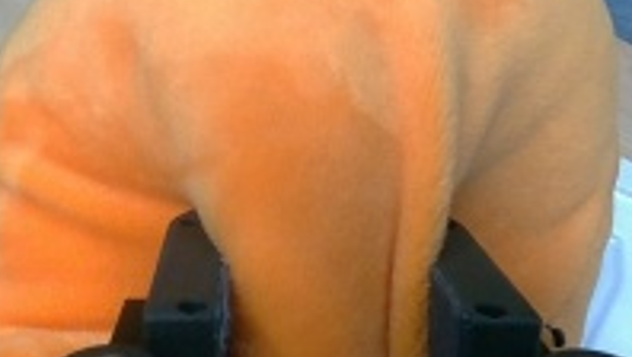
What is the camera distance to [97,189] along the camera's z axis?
0.108 meters

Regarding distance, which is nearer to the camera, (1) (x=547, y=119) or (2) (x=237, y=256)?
(2) (x=237, y=256)

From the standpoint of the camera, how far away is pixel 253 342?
0.087m

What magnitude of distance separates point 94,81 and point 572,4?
72 millimetres

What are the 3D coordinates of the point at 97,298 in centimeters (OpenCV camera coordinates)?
(-3.8, 2.1, 11.6)

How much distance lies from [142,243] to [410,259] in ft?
0.153

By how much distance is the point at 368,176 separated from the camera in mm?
87

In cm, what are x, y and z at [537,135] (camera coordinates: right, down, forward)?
(3.3, -0.6, 10.9)

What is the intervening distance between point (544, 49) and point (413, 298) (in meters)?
0.042

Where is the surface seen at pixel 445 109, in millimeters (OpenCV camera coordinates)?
(16, -8, 89)

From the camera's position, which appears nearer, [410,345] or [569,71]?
[410,345]

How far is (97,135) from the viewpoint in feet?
0.326

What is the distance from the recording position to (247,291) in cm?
8.7

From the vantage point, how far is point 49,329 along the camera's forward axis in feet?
0.381

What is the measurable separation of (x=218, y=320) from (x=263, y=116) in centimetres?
2.5

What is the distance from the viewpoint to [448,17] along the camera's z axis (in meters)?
0.092

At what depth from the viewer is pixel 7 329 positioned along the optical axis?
11.7cm

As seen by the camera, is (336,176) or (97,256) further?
(97,256)

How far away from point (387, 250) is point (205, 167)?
0.99 inches

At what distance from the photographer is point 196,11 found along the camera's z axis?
0.088 metres

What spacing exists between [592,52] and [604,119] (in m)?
0.012
